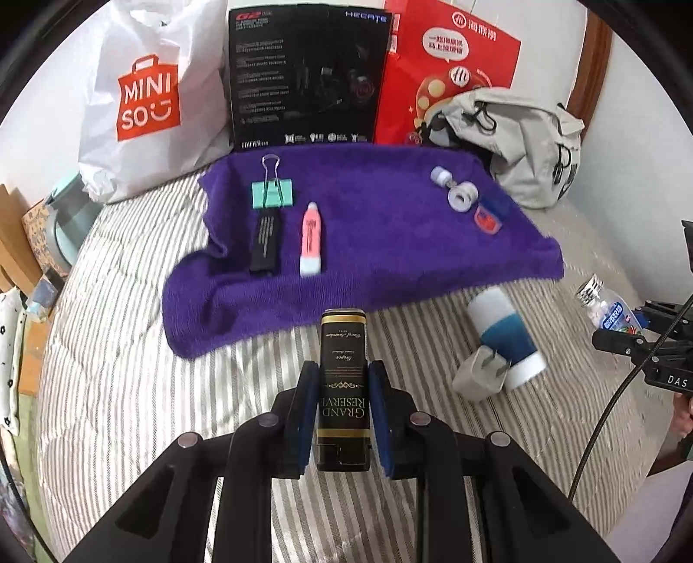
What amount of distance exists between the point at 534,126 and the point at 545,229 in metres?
0.157

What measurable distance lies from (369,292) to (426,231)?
11.8 centimetres

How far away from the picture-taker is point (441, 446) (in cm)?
6.2

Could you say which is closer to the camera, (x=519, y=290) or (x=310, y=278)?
(x=310, y=278)

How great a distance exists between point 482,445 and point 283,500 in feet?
0.389

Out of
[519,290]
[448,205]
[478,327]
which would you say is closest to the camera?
[478,327]

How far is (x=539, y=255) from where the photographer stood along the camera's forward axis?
212mm

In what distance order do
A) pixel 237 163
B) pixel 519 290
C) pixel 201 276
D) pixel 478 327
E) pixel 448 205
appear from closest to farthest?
pixel 201 276 → pixel 478 327 → pixel 519 290 → pixel 237 163 → pixel 448 205

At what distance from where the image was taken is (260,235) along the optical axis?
8.57 inches

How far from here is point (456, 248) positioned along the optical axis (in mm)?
248

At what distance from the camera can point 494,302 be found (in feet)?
0.580

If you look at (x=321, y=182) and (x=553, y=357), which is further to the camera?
(x=321, y=182)

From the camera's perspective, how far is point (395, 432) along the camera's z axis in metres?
0.071

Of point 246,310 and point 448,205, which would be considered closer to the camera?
point 246,310

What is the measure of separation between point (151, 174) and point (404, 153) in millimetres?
337

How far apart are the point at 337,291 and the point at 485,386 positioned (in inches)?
4.50

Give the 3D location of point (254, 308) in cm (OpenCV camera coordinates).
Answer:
(-6.0, 1.7, 16.5)

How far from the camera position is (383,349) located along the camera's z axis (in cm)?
18.1

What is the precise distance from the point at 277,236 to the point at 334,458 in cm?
18.0

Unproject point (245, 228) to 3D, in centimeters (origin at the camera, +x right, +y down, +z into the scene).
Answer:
(-9.2, -4.9, 23.0)

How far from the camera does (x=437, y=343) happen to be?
187 mm

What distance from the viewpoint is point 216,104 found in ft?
0.866

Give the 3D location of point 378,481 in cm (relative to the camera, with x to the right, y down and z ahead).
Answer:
(1.9, 11.6, 12.3)
